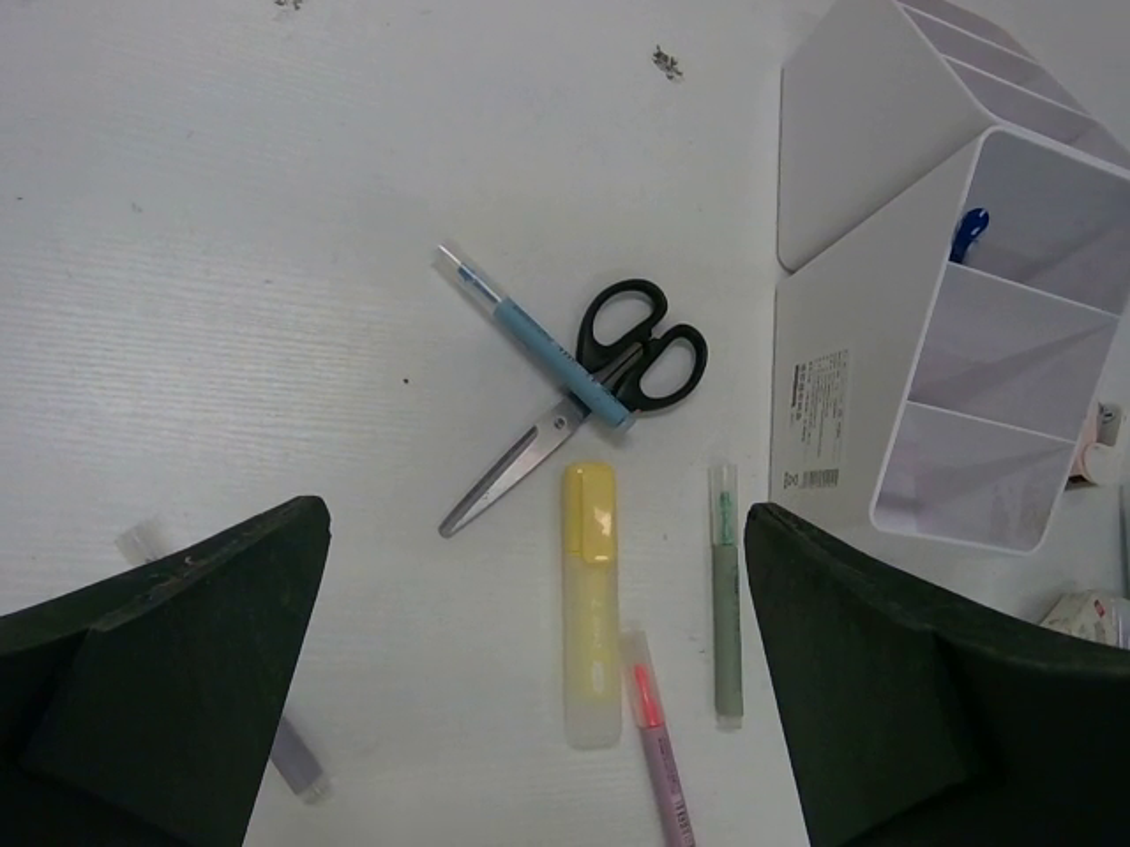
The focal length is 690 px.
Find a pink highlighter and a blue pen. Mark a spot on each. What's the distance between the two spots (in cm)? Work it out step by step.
Pink highlighter: at (632, 643), depth ≈ 30.3 cm
Blue pen: at (452, 265), depth ≈ 31.6 cm
Gap in the image plane ≈ 18.7 cm
Depth gap = 31.6 - 30.3 = 1.3 cm
Straight-line distance = √(gap in the image plane² + depth gap²) = √(18.7² + 1.3²) = 18.7 cm
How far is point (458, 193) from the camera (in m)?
0.327
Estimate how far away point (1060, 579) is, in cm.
39.1
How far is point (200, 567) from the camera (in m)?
0.101
